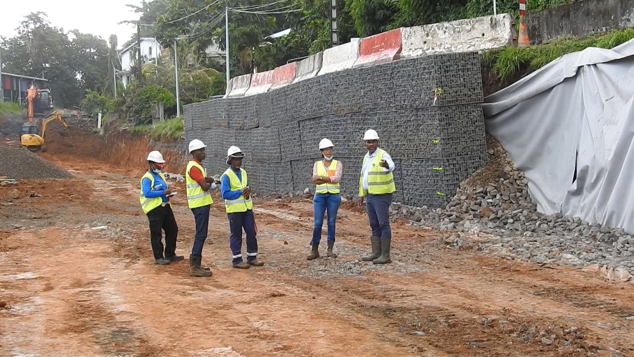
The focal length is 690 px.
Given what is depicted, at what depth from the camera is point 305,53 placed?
132ft

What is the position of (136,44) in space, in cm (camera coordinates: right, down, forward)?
(-1800, -1338, 6900)

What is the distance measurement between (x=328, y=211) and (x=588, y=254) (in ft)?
12.1

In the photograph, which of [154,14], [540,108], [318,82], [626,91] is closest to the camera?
[626,91]

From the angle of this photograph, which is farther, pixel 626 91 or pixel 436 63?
pixel 436 63

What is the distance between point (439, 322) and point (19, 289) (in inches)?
212

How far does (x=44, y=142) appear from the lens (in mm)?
46531

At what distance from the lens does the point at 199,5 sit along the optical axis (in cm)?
4706

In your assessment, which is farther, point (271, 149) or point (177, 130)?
point (177, 130)

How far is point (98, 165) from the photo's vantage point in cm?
4362

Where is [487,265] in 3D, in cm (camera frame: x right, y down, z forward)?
(232, 119, 941)

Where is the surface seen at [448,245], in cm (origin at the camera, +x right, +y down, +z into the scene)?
(212, 108, 1111)

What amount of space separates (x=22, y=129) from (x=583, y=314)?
4237cm

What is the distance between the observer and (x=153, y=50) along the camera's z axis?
71.1 metres

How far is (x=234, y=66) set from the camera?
147 ft

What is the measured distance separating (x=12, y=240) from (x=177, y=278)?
19.9ft

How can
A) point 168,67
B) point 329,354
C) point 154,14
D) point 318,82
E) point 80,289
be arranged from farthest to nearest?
point 154,14, point 168,67, point 318,82, point 80,289, point 329,354

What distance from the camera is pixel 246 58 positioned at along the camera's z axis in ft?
130

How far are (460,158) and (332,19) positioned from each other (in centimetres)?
1343

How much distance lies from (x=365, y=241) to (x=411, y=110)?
3.46m

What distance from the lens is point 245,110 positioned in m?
23.1

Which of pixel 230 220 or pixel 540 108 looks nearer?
pixel 230 220

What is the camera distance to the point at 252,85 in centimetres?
2677
